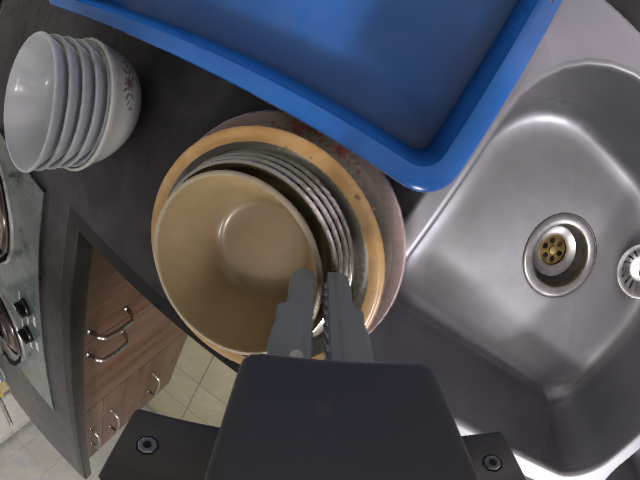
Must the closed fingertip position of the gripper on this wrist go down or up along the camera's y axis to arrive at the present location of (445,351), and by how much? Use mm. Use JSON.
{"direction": "down", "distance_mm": 113}

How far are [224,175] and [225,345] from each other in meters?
0.10

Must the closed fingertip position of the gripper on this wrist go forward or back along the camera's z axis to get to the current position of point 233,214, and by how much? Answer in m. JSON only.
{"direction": "forward", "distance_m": 0.050}

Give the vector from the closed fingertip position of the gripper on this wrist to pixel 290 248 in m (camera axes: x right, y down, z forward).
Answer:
(-0.019, -0.018, 0.045)

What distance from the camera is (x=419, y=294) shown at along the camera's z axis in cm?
41.0

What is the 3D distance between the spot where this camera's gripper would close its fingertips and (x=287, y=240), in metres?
0.05

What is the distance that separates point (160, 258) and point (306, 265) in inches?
3.74

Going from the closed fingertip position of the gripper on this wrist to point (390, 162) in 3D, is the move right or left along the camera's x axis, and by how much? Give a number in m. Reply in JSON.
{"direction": "right", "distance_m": 0.038}

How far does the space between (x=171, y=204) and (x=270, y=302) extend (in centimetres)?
9.3

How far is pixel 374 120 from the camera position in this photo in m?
0.22

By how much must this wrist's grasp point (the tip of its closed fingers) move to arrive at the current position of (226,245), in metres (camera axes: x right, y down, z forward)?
(-0.066, -0.020, 0.059)

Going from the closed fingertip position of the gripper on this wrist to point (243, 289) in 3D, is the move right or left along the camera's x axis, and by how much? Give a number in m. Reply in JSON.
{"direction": "left", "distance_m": 0.054}

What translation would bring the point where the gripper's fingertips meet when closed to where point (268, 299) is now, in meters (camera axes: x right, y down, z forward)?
(-0.035, 0.018, 0.054)

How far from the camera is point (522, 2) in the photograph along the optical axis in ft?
0.49

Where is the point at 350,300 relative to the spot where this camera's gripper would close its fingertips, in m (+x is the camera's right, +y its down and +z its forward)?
(0.013, 0.002, -0.030)

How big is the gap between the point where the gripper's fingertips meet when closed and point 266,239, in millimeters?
65

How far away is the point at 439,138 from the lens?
19.7 centimetres

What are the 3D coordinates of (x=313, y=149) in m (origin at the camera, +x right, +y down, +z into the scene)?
(-0.003, -0.047, 0.166)

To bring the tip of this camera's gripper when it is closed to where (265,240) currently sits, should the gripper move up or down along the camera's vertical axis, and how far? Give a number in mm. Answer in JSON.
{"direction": "up", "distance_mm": 23}

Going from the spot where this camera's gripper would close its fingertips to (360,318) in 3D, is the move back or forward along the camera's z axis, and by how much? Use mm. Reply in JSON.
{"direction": "back", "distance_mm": 45}
